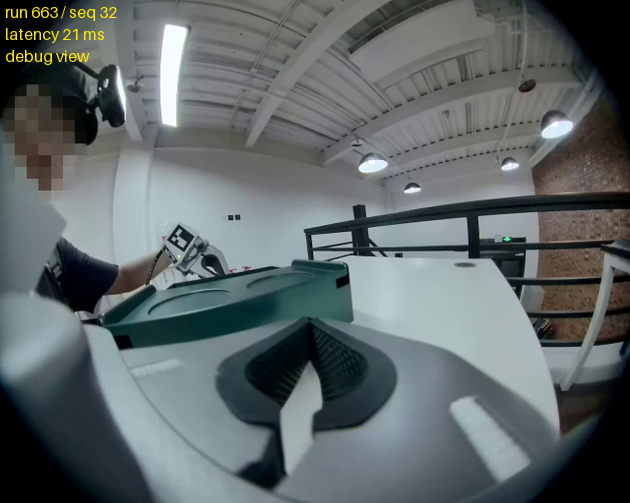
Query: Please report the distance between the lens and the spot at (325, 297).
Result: 0.6 ft.
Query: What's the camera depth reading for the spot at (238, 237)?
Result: 6.9 ft.
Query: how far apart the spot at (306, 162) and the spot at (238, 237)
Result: 6.8 ft.
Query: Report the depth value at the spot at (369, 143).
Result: 8.8 ft.
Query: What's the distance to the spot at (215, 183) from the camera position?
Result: 6.2 ft.
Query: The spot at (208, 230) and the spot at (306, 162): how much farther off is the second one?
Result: 3.4 ft.
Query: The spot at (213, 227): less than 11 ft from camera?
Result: Yes.
